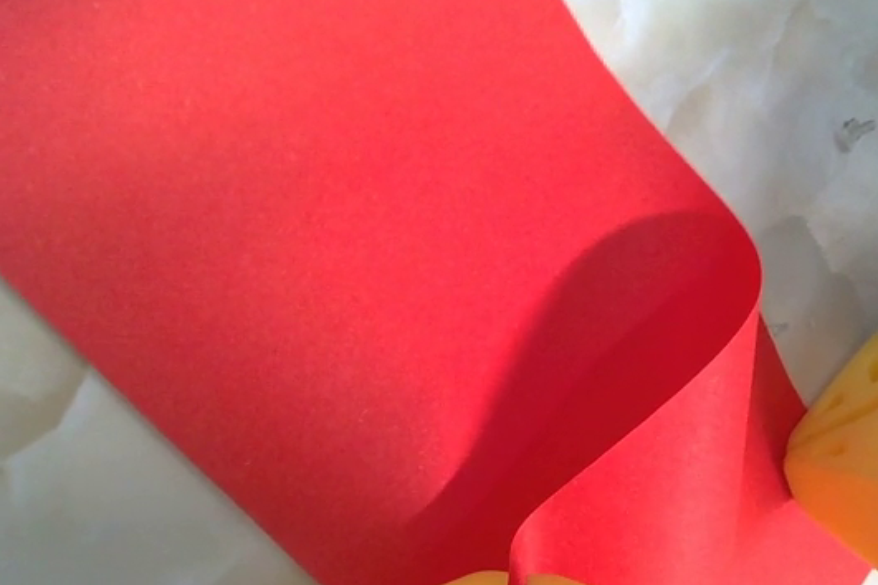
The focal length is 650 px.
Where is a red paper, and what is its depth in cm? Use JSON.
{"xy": [353, 214], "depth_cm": 9.9}
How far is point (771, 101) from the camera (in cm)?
13.7
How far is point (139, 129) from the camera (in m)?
0.086
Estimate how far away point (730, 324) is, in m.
0.130
